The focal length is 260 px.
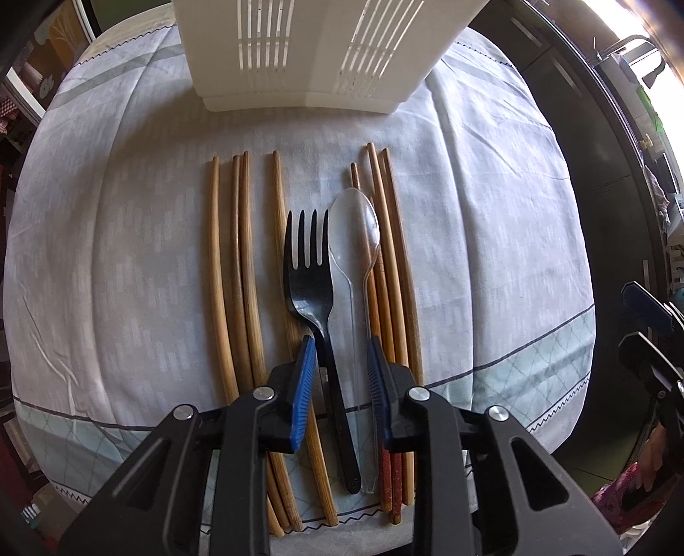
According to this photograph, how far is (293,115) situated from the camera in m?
0.139

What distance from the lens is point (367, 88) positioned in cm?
12.5

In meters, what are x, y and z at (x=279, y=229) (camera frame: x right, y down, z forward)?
(-0.031, -0.026, 0.130)

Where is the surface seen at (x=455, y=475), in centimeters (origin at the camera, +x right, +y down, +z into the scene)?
(2.6, 4.4, 4.3)

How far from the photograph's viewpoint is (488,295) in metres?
0.158

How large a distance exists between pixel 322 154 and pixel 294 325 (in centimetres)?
9.7

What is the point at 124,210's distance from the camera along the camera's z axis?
111 millimetres

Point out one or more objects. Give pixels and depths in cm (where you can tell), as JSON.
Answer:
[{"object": "white caddy", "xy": [316, 51]}, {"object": "black fork", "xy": [314, 299], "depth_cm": 12.9}]

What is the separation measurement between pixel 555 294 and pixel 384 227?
0.182m

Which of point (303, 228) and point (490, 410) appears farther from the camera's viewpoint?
point (303, 228)

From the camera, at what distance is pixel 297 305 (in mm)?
126

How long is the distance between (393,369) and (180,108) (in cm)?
19.5

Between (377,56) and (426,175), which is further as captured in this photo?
(426,175)

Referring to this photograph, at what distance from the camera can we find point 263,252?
0.129m

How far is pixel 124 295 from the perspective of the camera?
0.109 meters

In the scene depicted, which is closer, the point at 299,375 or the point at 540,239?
the point at 299,375

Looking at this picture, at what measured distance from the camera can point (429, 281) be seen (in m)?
0.149

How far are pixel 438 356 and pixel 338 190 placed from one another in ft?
0.371
